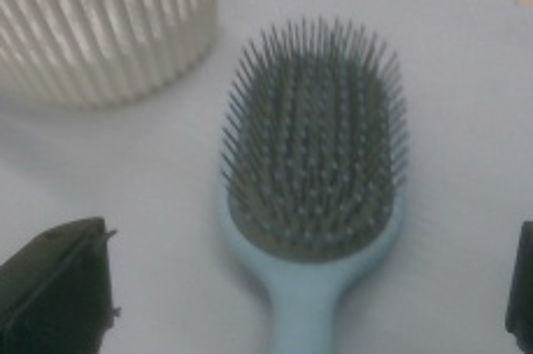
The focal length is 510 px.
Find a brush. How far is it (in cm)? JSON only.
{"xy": [315, 133], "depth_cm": 18.3}
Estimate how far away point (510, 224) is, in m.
0.20
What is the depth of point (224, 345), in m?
0.18
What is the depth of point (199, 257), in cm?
20.1
